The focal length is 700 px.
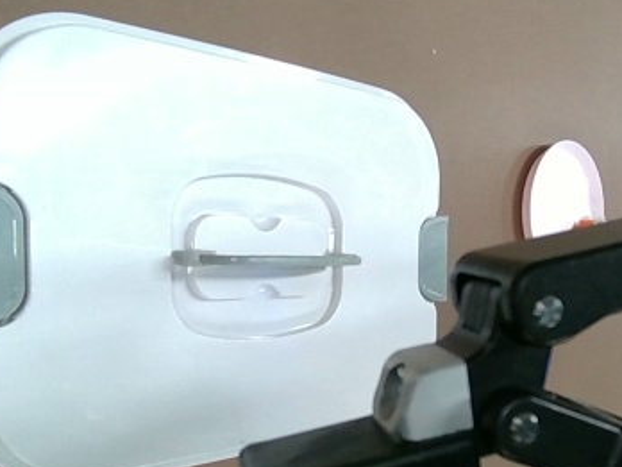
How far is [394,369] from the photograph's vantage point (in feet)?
0.353

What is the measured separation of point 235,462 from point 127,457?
23.6 cm

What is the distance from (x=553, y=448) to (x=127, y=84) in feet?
1.042

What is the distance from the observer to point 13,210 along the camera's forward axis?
0.335 metres

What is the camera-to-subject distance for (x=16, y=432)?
1.088 feet

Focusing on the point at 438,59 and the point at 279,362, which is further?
the point at 438,59

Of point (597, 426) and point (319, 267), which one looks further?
point (319, 267)

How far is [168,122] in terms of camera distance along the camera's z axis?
0.387 meters

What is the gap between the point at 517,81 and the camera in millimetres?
850

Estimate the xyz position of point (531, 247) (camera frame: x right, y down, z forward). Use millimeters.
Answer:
(37, 2, 112)

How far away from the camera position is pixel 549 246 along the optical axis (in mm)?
112

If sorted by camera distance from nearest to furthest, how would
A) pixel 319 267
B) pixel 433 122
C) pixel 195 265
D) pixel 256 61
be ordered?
1. pixel 195 265
2. pixel 256 61
3. pixel 319 267
4. pixel 433 122

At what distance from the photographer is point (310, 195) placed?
45.4 centimetres

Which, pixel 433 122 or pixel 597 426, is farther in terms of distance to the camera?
pixel 433 122

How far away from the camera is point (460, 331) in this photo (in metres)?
0.112

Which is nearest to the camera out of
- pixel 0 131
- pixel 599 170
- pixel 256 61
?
pixel 0 131

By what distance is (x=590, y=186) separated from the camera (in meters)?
0.931

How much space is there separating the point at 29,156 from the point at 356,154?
8.47 inches

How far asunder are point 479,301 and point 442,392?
0.018 meters

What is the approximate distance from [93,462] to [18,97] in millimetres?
180

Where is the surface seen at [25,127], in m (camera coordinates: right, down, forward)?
(-0.131, -0.048, 0.341)

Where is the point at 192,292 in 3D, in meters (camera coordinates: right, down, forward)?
(-0.066, 0.034, 0.395)

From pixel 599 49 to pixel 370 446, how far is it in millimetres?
1007
